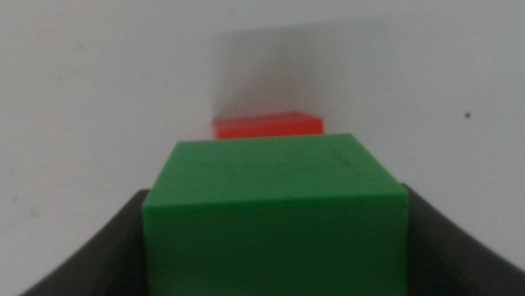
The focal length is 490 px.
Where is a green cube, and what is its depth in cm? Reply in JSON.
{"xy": [275, 213], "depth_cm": 10.1}
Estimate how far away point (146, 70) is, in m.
0.268
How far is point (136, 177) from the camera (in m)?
0.269
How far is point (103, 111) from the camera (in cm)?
26.5
